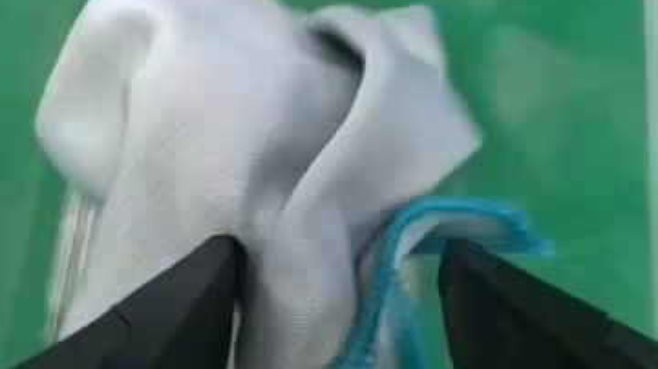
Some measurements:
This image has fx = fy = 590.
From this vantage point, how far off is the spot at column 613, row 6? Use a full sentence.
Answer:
In camera coordinates, the spot at column 613, row 6 has a depth of 0.249 metres.
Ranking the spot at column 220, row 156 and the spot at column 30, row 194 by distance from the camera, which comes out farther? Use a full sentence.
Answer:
Measured from the camera, the farther of the spot at column 220, row 156 and the spot at column 30, row 194 is the spot at column 30, row 194.
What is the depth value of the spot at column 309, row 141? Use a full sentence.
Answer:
From the viewpoint of this photo, the spot at column 309, row 141 is 0.120 metres away.
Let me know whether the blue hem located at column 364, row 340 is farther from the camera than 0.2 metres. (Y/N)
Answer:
N.
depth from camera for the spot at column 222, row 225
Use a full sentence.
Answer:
In camera coordinates, the spot at column 222, row 225 has a depth of 0.110 metres.
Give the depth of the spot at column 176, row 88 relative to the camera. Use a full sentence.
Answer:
Seen from the camera, the spot at column 176, row 88 lies at a depth of 0.119 metres.
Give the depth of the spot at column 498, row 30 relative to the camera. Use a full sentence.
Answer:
The camera is separated from the spot at column 498, row 30 by 0.239 metres.
